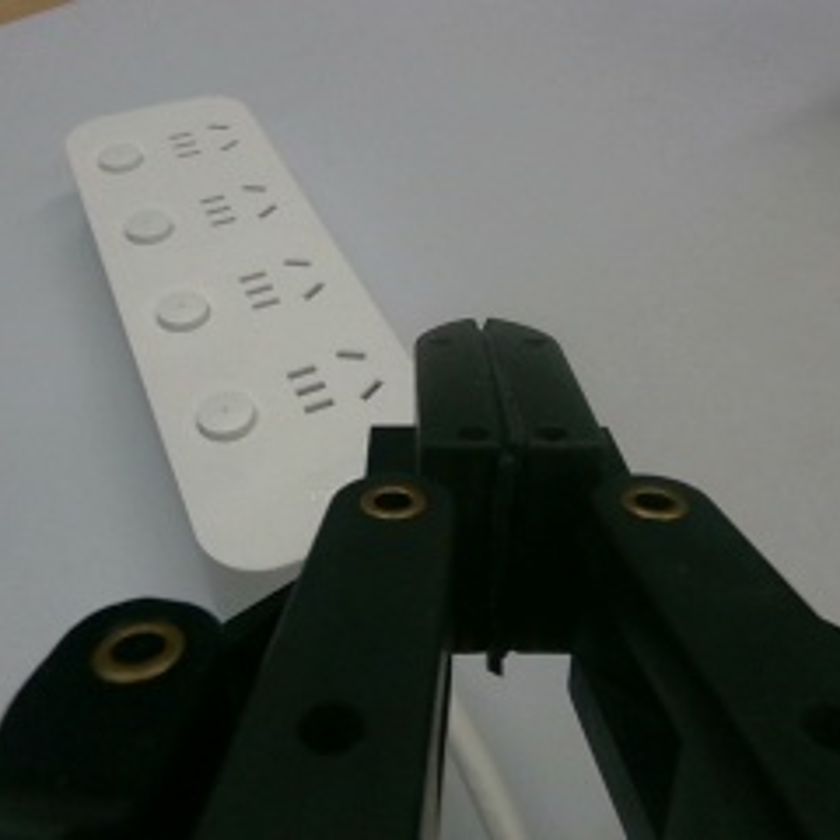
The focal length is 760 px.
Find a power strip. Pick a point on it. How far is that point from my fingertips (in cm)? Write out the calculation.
Where the fingertips would meet: at (460, 387), depth ≈ 10.8 cm
Power strip: at (274, 365), depth ≈ 20.6 cm
Forward = object depth - fingertip depth = 20.6 - 10.8 = 9.8 cm
Right of the fingertips ≈ -4.6 cm
Down from the fingertips ≈ -1.0 cm
Total distance = √(forward² + right² + down²) = √(9.8² + (-4.6)² + (-1.0)²) = 10.9 cm
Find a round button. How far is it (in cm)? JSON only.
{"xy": [229, 411], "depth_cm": 19.3}
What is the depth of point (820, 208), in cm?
30.9
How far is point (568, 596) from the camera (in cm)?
8.7
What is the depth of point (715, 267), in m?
0.283
